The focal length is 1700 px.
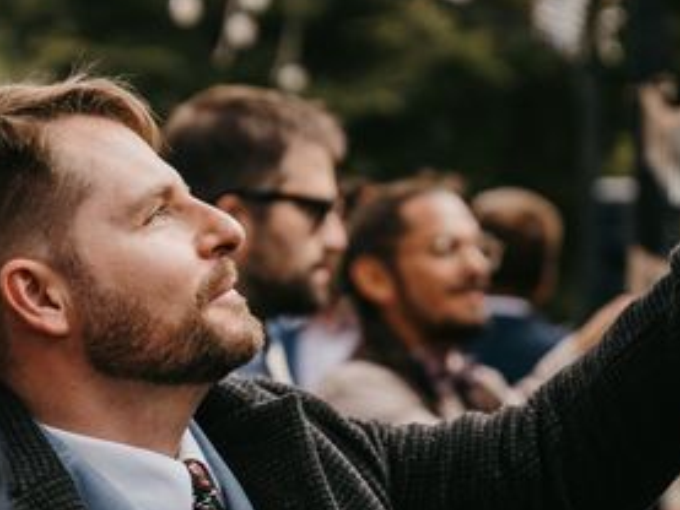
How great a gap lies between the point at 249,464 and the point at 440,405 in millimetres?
1708

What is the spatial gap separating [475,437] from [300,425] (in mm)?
271

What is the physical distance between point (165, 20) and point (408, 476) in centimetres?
1875

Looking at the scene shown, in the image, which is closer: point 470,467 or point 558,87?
point 470,467

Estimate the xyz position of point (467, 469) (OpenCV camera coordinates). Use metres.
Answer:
(0.15, 0.26, 2.05)

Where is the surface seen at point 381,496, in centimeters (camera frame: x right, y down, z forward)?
(5, 29, 202)

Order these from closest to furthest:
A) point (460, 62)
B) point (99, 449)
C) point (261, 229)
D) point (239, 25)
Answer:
point (99, 449), point (261, 229), point (239, 25), point (460, 62)

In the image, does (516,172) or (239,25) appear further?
(516,172)

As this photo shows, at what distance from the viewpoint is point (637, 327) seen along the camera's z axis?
76.5 inches

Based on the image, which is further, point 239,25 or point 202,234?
point 239,25

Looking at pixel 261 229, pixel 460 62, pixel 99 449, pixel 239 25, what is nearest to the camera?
pixel 99 449

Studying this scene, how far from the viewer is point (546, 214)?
17.1ft

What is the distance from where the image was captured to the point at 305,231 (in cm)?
333

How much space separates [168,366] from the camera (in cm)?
182

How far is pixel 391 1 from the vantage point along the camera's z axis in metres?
19.7

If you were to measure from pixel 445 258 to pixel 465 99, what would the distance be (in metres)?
15.7

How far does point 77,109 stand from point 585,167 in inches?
259

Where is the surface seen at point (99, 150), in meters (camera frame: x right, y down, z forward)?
(-0.27, -0.12, 1.93)

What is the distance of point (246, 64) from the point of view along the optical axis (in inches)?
768

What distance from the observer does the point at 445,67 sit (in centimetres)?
1908

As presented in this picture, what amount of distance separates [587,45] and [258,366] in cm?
440

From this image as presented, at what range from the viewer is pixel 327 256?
344 centimetres

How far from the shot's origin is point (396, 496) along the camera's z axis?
6.79ft
